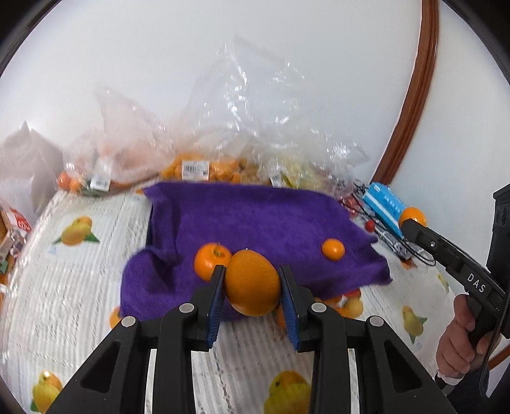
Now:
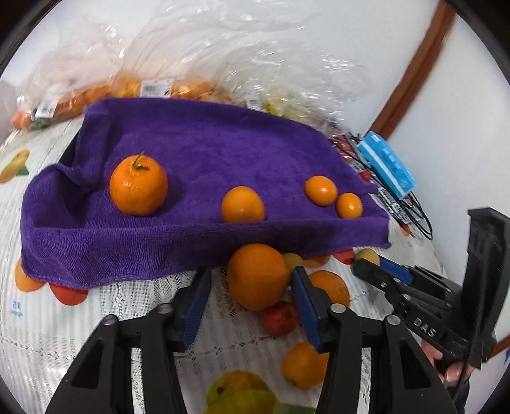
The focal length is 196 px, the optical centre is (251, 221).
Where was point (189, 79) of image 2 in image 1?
[222, 162]
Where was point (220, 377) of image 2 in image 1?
[277, 376]
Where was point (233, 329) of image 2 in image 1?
[283, 346]
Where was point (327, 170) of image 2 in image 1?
[337, 229]
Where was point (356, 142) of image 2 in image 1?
[362, 192]
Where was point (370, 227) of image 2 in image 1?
[371, 272]
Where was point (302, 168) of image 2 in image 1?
[318, 231]
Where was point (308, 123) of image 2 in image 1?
[319, 191]
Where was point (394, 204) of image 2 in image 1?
[396, 244]
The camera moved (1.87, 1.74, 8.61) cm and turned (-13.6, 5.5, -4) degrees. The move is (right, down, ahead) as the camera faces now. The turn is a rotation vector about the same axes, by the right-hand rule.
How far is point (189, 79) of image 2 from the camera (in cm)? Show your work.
Same point in image 1: (222, 162)
Lens distortion: too large to triangulate
Depth ≈ 23.7 cm
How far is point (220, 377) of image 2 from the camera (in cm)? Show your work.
Same point in image 1: (277, 376)
Lens distortion: too large to triangulate
Depth ≈ 8.7 cm
